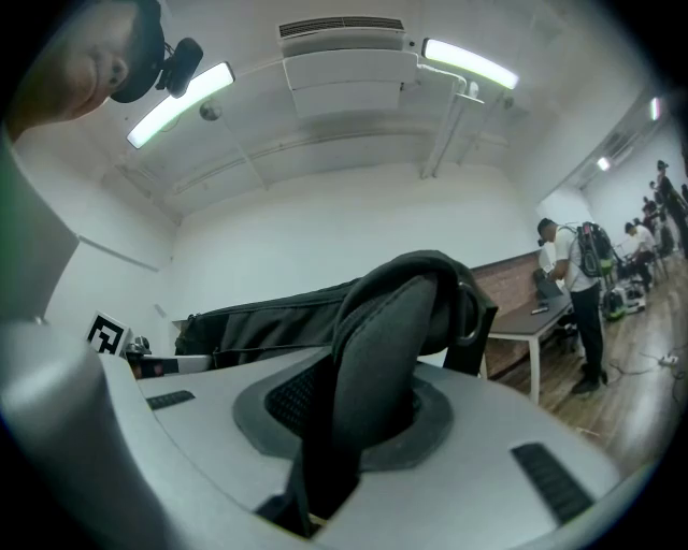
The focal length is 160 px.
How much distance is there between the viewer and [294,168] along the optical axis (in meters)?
1.679

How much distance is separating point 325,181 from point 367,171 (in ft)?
1.729

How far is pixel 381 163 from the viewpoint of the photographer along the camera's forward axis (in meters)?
1.788

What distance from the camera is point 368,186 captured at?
1730 mm

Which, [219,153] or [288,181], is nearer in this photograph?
[219,153]

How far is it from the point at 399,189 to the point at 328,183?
834mm

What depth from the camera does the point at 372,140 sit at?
1.486m

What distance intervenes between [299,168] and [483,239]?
2.309m

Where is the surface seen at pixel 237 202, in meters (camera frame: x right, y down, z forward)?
(-1.412, -0.918, 1.789)

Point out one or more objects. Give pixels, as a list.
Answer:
- wide black strap (371,377)

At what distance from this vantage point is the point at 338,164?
1.741m

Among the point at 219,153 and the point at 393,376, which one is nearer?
the point at 393,376

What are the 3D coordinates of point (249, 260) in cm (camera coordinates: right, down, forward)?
(-102.7, -13.1, 159.7)

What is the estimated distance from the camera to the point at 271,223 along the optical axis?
5.519ft

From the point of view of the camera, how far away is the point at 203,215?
70.60 inches

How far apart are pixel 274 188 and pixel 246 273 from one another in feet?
3.598

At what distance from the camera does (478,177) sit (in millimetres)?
1715
